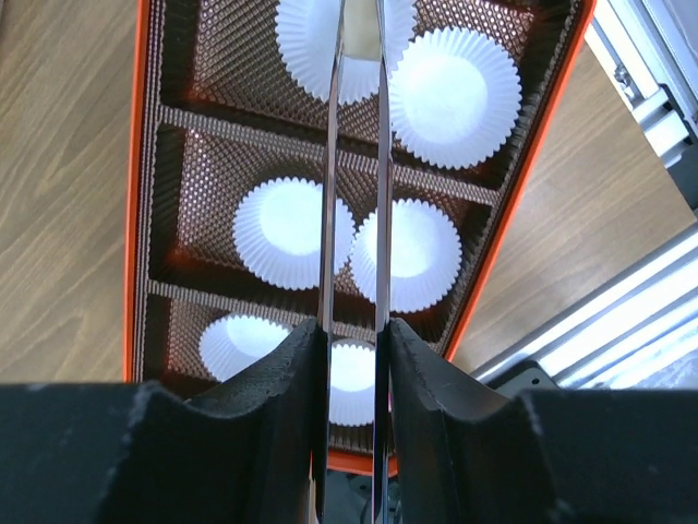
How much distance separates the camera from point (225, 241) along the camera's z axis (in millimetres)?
265

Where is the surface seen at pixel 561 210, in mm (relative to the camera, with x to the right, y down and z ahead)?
(140, -37, 287)

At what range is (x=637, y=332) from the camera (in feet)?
1.104

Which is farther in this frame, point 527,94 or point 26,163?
point 26,163

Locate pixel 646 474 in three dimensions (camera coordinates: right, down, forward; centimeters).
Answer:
(2.1, 1.5, 3.1)

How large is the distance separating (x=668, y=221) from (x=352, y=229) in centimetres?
21.9

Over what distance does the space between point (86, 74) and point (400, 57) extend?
0.183 meters

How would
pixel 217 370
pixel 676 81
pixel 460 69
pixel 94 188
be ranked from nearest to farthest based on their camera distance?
pixel 460 69
pixel 676 81
pixel 94 188
pixel 217 370

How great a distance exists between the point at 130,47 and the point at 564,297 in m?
0.333

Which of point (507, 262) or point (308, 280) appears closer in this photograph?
point (308, 280)

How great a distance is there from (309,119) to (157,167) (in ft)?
0.284

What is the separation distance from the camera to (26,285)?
318 mm

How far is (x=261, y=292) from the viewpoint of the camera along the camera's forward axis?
0.268m

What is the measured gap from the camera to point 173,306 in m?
0.290

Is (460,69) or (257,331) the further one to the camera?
(257,331)

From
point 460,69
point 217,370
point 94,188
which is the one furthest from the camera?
point 217,370

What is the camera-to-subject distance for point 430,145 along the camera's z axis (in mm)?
225

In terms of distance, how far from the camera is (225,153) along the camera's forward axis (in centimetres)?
24.1

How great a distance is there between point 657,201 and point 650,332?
0.116m

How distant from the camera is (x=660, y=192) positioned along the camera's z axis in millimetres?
279

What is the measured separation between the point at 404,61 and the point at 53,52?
0.655 ft

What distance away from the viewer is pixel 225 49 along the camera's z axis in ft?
0.719

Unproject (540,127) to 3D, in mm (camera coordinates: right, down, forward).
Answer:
(91, -67, 207)
